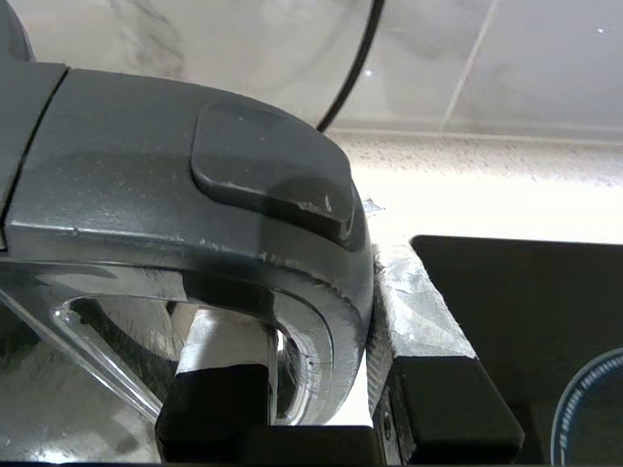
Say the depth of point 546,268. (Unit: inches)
Roughly 13.8 inches from the viewpoint.

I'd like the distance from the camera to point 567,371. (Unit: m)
Around 0.302 meters.

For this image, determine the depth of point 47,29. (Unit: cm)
It's 40.0 centimeters away.

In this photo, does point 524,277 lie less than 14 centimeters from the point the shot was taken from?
No.

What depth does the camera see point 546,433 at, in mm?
About 278 millimeters.

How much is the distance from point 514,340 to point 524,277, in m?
That's roughly 0.055 meters.

